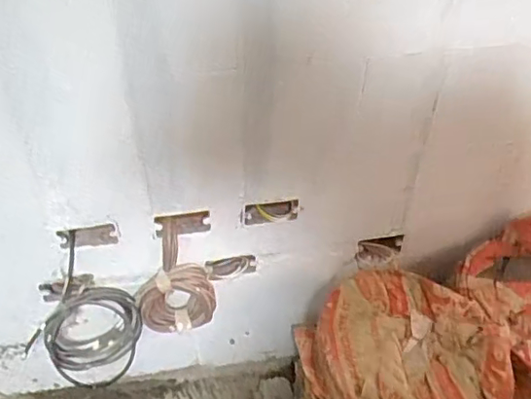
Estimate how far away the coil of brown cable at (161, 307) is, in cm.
107.2
